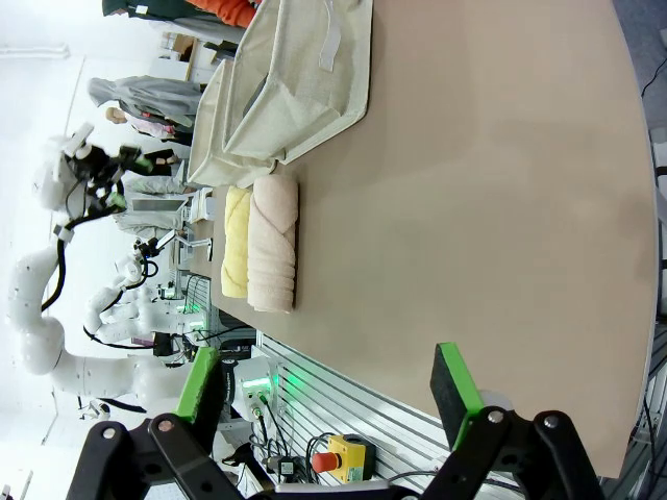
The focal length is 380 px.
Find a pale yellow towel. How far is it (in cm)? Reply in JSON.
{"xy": [237, 208], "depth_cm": 71.4}
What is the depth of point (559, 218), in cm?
22.6
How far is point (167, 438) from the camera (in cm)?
9.5
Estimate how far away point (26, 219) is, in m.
3.765
